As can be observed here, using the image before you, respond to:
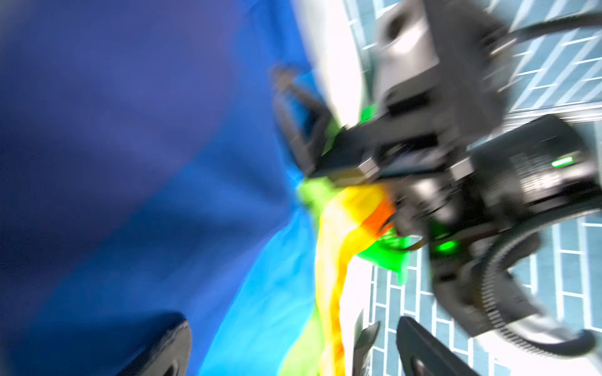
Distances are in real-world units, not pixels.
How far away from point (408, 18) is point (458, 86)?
0.07 metres

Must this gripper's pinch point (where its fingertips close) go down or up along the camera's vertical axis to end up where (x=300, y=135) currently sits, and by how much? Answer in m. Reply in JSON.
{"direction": "up", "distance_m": 0.097}

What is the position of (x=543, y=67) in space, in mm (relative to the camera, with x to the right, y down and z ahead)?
(505, -257, 428)

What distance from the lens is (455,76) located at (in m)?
0.10

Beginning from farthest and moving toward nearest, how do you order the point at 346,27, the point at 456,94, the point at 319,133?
the point at 346,27
the point at 319,133
the point at 456,94

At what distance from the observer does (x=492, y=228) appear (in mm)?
153

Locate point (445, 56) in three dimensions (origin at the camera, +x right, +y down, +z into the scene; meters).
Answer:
(0.076, -0.068, 0.105)

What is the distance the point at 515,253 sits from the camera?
144 mm

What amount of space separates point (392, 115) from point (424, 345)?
0.379 feet

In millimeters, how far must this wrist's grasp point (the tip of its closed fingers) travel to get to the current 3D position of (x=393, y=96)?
131

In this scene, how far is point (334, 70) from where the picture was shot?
11.76 inches

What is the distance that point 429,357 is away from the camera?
7.1 cm

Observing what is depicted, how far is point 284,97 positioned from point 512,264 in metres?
0.19

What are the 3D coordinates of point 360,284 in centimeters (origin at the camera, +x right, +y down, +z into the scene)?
(16.9, 19.2, 53.1)

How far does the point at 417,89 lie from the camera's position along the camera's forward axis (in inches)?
4.55

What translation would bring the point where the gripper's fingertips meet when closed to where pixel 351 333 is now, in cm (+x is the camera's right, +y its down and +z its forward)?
(13.3, 22.4, 38.1)

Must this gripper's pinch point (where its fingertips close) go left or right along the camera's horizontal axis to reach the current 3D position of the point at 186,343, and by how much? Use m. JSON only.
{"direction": "left", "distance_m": 0.044}

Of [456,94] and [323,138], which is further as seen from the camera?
[323,138]

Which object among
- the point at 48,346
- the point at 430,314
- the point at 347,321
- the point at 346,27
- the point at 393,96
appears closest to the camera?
the point at 48,346

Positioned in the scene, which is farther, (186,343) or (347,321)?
(347,321)

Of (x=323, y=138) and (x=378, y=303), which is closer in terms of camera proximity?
(x=323, y=138)

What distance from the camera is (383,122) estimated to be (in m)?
0.14

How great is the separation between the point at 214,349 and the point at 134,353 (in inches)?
1.64

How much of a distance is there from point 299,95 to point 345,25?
0.27 m

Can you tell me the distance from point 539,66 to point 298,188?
60.8 cm

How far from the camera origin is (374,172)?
13.3 cm

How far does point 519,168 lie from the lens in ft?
0.42
